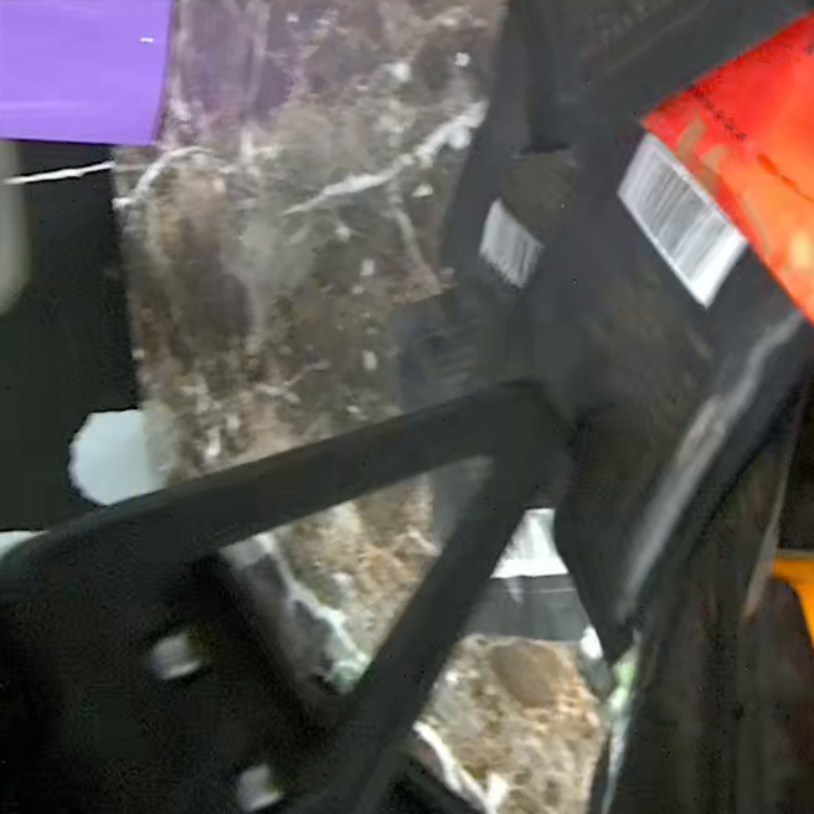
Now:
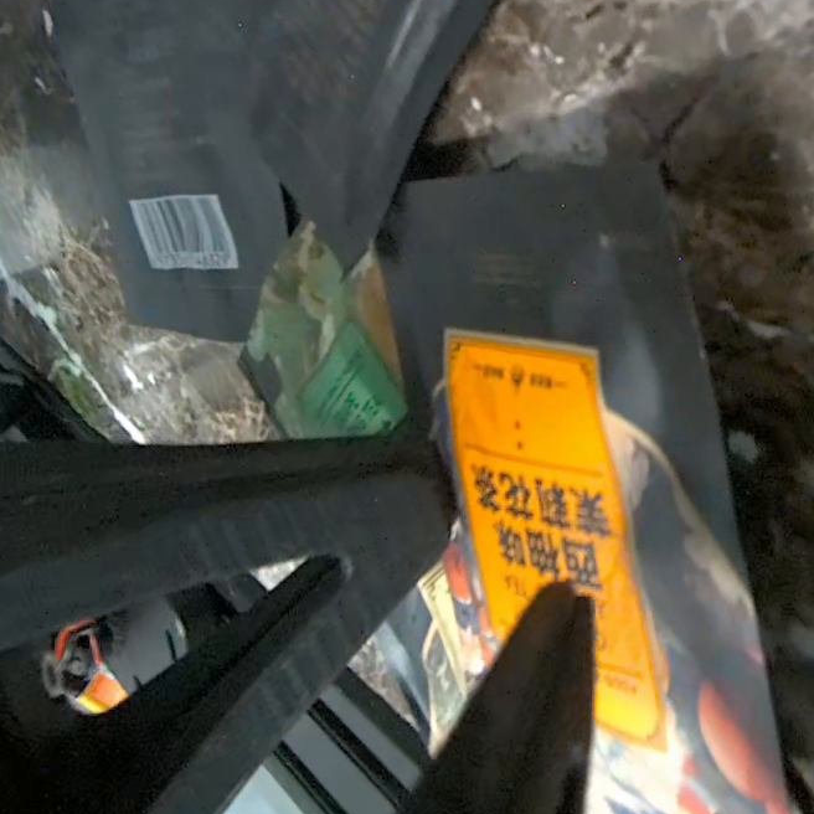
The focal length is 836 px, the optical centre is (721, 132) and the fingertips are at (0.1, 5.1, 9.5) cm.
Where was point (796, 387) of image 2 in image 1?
out of view
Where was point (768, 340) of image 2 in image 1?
out of view
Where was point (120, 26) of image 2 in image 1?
[463, 374]
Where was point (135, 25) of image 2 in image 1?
[481, 372]
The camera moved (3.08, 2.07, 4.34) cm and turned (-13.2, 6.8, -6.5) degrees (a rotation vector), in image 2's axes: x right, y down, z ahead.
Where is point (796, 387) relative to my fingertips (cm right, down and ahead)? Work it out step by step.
Match in image 1: out of view, so can't triangulate
Depth ≈ 10.0 cm
Right of the camera ≈ 0.9 cm
Down from the camera ≈ 2.8 cm
Offset = (right, down, depth) - fingertips = (0.9, 2.8, 10.0) - (0.1, 5.1, 9.5) = (0.8, -2.3, 0.5) cm
Between the fingers? maybe
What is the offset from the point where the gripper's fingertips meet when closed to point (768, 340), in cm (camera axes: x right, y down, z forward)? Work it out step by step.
Match in image 1: out of view, so can't triangulate
Depth ≈ 10.1 cm
Right of the camera ≈ 0.6 cm
Down from the camera ≈ 2.3 cm
Offset = (right, down, depth) - fingertips = (0.6, 2.3, 10.1) - (0.1, 5.1, 9.5) = (0.5, -2.8, 0.6) cm
Between the fingers? no
